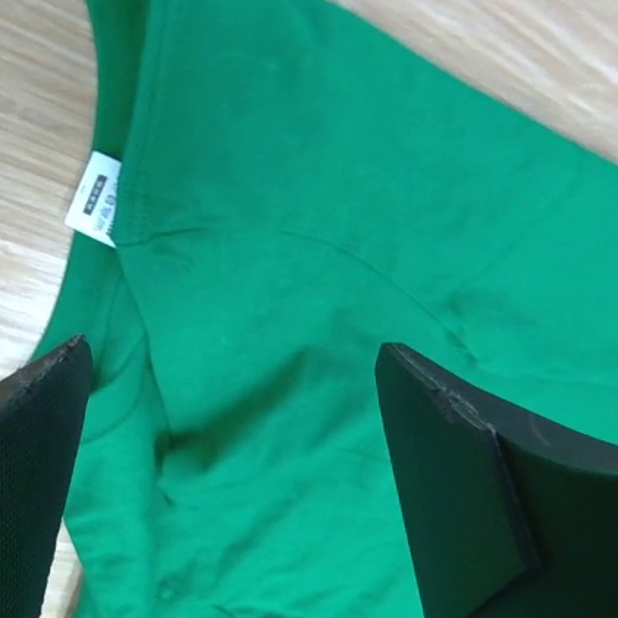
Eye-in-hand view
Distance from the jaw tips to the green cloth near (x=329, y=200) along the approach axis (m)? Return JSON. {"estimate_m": 0.106}
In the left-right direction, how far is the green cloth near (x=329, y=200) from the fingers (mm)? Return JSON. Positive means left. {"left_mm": -38}
